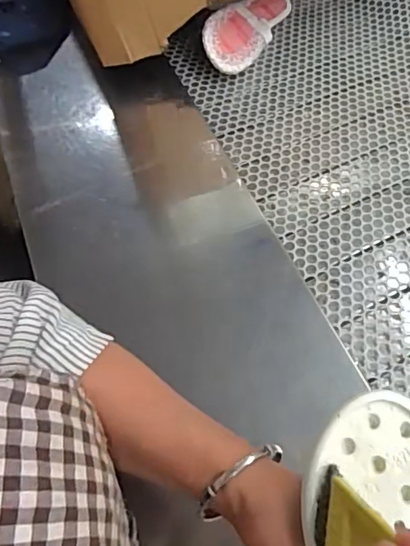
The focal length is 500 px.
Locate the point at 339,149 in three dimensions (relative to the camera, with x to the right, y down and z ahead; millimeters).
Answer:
(186, -171, 650)

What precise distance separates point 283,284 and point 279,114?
29.6 centimetres

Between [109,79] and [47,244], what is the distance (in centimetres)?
29.3

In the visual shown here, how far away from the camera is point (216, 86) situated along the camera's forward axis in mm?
752

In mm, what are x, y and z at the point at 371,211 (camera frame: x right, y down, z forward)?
(205, -77, 579)

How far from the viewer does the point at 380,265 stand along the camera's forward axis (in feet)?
1.766

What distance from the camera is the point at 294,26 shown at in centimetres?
81.6

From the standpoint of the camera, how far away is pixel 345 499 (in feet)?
0.792

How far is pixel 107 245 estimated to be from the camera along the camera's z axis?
0.617 meters

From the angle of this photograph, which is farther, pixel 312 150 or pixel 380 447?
pixel 312 150

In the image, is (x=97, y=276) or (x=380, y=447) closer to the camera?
(x=380, y=447)

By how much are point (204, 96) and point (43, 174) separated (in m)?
0.245

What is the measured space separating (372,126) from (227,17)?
0.937 ft

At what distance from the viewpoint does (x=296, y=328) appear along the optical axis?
1.630 ft

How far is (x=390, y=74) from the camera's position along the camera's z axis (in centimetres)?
71.2

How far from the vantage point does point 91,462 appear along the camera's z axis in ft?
0.952

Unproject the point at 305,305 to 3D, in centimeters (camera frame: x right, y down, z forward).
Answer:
(10.8, 3.2, 51.3)

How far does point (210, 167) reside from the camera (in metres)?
0.871

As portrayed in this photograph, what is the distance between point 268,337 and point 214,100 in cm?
39.6

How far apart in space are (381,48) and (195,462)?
0.697 meters
